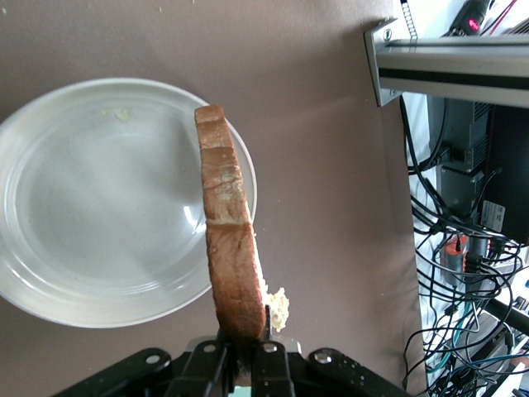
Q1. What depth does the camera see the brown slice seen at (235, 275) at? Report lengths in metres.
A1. That's 0.112m.

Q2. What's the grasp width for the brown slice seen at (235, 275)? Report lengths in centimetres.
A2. That'd be about 1.6cm.

